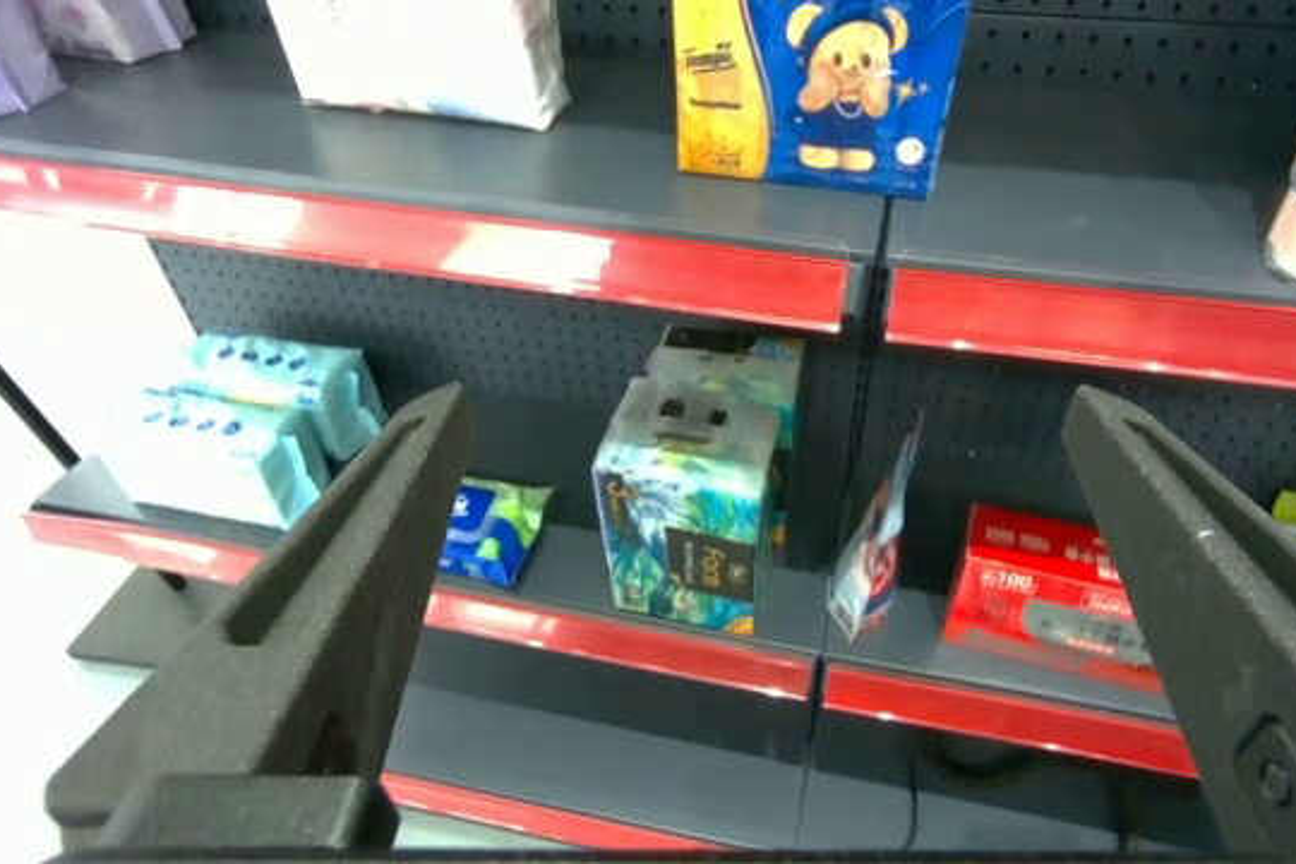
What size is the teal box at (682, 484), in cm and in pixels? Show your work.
Actual size: about 21.2 cm
Endpoints: (672, 619), (691, 385)
Apparent size = sqrt((691 - 672)^2 + (619 - 385)^2) = 235 px
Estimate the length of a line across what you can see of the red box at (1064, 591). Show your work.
Actual size: about 11.7 cm
Endpoints: (1049, 656), (1080, 525)
Apparent size = sqrt((1080 - 1049)^2 + (656 - 525)^2) = 135 px
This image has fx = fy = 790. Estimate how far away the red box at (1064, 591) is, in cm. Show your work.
Depth = focal length * actual size / apparent size = 790 * 11.7 / 135 = 68.5 cm
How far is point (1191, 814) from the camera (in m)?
0.938
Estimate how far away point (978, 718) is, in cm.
68.4
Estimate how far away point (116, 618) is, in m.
1.304
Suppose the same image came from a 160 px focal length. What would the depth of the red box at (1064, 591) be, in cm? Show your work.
Depth = focal length * actual size / apparent size = 160 * 11.7 / 135 = 13.9 cm
